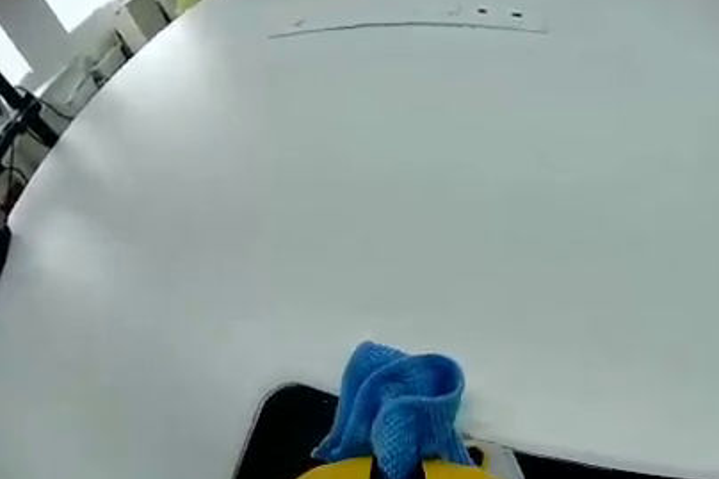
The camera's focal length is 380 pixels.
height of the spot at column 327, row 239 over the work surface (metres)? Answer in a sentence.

The spot at column 327, row 239 is 0.000 m above the work surface.

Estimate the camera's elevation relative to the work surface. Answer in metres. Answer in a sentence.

The camera is 0.149 m above the work surface.

